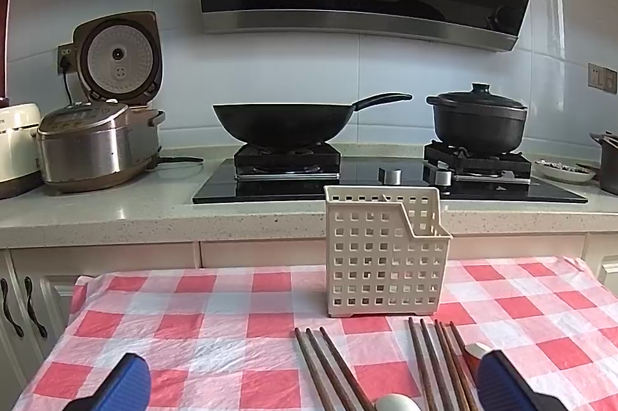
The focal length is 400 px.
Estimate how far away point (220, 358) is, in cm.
40.4
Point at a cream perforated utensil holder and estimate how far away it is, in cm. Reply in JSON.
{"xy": [383, 252], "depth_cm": 45.1}
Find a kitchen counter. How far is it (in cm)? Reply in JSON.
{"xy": [59, 216], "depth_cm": 59.3}
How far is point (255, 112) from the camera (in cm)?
71.1
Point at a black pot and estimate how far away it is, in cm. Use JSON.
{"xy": [478, 120], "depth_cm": 77.8}
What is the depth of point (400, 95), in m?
0.949
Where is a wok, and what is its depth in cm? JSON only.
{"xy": [289, 122], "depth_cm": 73.0}
